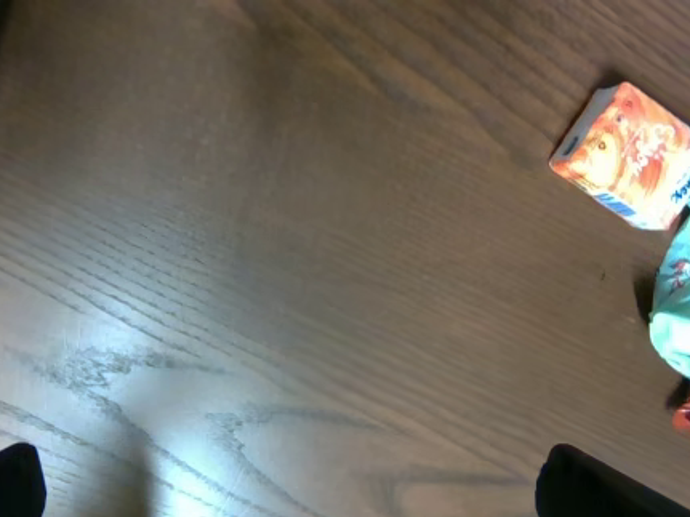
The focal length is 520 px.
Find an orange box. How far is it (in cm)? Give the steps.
Pixel: (634, 157)
Endpoints: (580, 119), (689, 195)
Span in pixels = √((689 - 580)² + (195 - 119)²) = 133 px
Physical span ≈ 7.4 cm
Distance from the camera = focal length · physical span / span in pixels = 520 · 7.4 / 133 = 28.9 cm
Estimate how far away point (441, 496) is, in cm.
35.3
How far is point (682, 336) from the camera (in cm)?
30.8
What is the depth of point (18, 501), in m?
0.091
